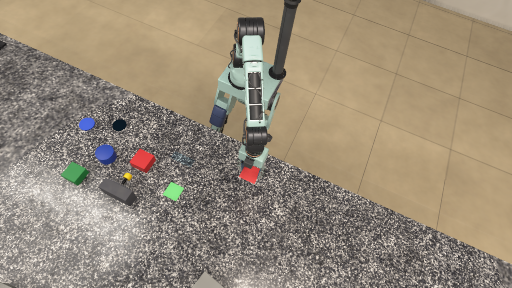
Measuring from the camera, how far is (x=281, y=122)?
8.616ft

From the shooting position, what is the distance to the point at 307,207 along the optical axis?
4.819 ft

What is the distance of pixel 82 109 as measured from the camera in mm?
1631

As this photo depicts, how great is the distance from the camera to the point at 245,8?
328.1cm

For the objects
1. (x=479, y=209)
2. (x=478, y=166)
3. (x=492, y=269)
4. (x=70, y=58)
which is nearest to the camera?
(x=492, y=269)

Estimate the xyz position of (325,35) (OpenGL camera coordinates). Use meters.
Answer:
(0.696, 1.087, -3.178)

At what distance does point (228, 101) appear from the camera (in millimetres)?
1803

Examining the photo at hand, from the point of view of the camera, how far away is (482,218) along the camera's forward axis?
235.0cm

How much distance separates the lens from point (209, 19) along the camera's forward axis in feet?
10.36

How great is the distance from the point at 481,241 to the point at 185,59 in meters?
2.75

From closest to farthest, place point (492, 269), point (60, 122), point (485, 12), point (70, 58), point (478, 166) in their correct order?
point (492, 269), point (60, 122), point (478, 166), point (70, 58), point (485, 12)

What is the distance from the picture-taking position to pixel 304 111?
8.856ft

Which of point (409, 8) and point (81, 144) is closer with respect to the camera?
point (81, 144)

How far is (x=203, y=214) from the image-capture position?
1.42 meters

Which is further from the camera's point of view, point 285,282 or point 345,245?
point 345,245

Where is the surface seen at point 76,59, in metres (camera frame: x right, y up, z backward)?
(-1.573, 0.740, -2.781)

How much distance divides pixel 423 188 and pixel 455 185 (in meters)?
0.27

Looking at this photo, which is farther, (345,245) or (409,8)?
(409,8)

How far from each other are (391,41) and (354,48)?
1.392 feet

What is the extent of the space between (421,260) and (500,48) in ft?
9.91

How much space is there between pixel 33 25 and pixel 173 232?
2.75 m

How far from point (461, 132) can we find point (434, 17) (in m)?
1.48

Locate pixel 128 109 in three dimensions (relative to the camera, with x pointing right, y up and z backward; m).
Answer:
(-0.664, 0.180, -1.652)
